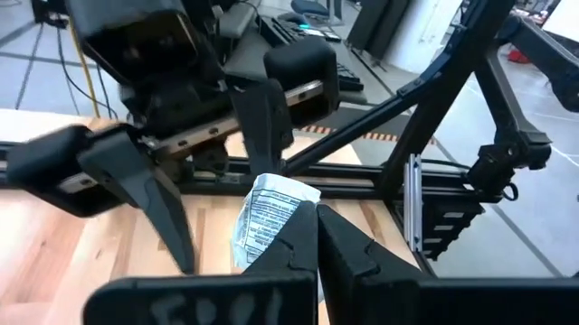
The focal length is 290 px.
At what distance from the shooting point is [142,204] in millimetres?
148

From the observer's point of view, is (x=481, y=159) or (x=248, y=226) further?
(x=481, y=159)

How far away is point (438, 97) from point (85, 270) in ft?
1.667

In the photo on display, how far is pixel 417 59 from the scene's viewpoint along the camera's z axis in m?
3.824

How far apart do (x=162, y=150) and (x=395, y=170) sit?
0.398 metres

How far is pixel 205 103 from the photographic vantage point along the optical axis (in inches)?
6.98

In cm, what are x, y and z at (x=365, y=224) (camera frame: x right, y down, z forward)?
(11.6, 9.2, 46.0)

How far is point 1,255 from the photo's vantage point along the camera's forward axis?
0.317 meters

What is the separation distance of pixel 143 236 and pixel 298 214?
34.8 centimetres

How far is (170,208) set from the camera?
0.487 feet

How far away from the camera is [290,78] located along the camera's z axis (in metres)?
0.176

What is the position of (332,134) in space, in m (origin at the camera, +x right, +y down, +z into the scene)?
(0.061, -0.048, 0.444)

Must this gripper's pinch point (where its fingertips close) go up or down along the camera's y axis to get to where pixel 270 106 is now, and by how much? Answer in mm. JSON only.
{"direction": "up", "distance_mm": 52}

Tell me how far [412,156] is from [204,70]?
0.391 m

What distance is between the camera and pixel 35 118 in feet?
1.661

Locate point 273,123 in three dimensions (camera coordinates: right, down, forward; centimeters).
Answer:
(-1.1, -2.5, 17.1)

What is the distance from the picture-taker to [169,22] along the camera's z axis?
14.0 centimetres

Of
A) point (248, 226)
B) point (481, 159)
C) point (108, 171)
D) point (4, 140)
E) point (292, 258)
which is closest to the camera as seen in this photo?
point (292, 258)

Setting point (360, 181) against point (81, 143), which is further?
point (360, 181)

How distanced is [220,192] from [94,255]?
0.177 m

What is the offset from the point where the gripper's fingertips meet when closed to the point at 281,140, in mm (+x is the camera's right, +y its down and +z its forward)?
(-17, -35, 74)

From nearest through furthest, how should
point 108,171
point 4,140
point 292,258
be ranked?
point 292,258 → point 108,171 → point 4,140

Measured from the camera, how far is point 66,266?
0.321 m

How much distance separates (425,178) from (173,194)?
53.3cm

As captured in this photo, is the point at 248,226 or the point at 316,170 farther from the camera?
the point at 316,170

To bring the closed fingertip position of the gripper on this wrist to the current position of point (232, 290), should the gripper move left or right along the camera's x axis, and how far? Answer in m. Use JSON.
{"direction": "left", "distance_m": 0.017}

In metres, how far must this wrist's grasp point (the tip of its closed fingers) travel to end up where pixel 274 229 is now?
0.020
